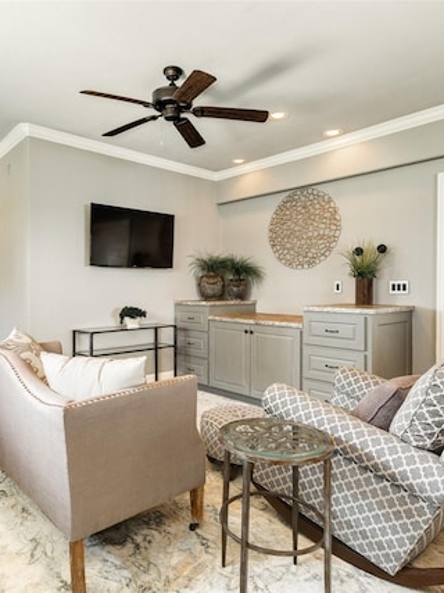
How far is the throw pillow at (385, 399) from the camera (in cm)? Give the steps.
Edges: (415, 374), (381, 429)
Real size ~ 28.0 cm
Apparent size = sqrt((415 - 381)**2 + (429 - 374)**2) = 65 px
Focal length ~ 420 px
Distance = focal length * real size / apparent size = 420 * 28.0 / 65 = 180.9 cm
